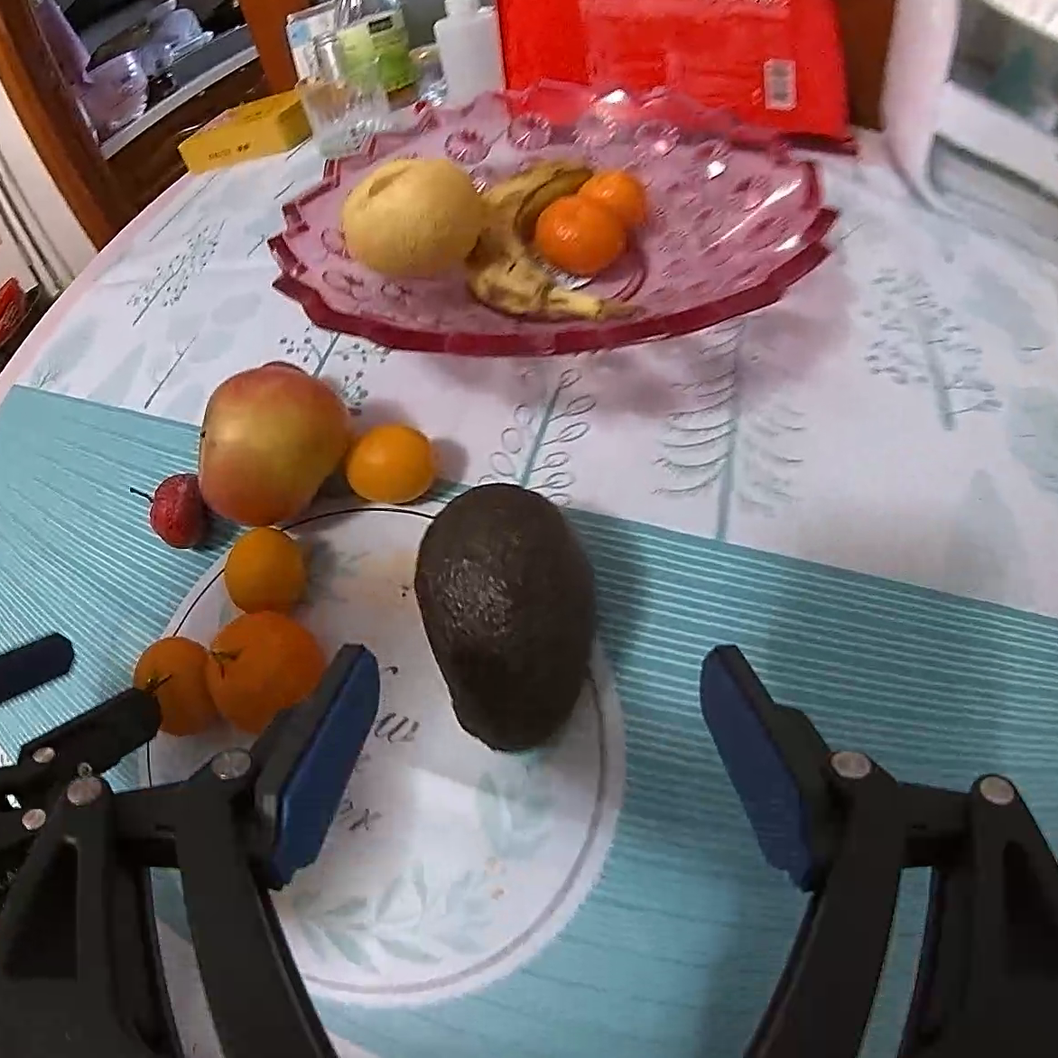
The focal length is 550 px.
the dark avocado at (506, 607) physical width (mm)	52
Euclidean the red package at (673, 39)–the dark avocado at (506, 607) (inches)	16.6
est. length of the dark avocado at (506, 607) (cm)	8.2
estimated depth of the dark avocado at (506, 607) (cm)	14.7
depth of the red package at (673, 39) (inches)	11.6
